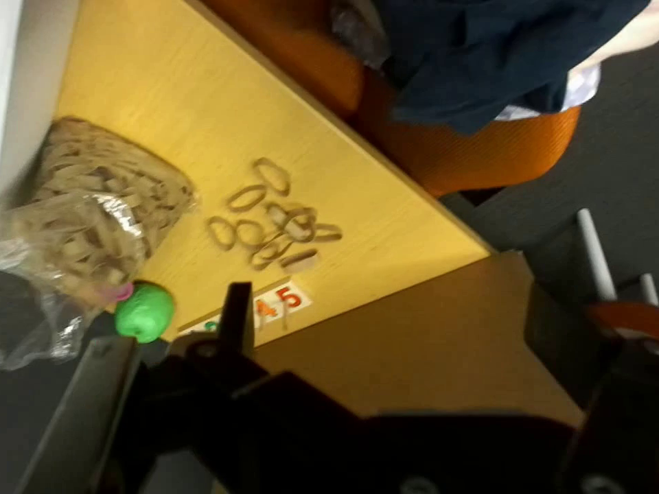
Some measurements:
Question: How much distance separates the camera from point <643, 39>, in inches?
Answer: 17.5in.

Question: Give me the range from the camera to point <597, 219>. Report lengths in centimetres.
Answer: 157.5cm.

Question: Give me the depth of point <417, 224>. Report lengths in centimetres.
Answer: 62.8cm.

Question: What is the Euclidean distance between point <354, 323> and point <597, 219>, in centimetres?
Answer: 118.0cm.

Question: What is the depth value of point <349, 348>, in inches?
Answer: 26.6in.

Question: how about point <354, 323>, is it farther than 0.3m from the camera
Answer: Yep.

